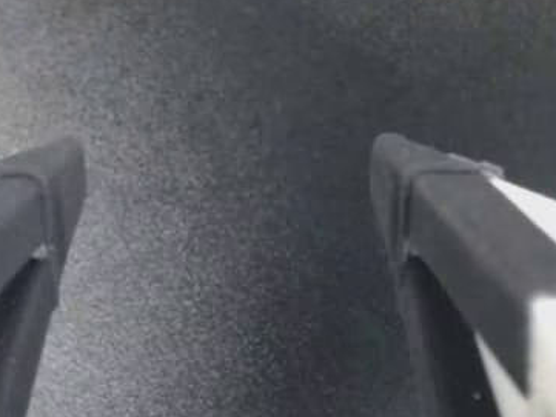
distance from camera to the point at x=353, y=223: 10.7 inches
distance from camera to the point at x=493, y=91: 10.8 inches
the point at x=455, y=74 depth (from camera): 10.8 inches
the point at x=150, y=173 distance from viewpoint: 11.0 inches
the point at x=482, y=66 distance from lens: 10.8 inches
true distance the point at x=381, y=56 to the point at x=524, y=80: 1.6 inches
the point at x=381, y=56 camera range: 10.9 inches
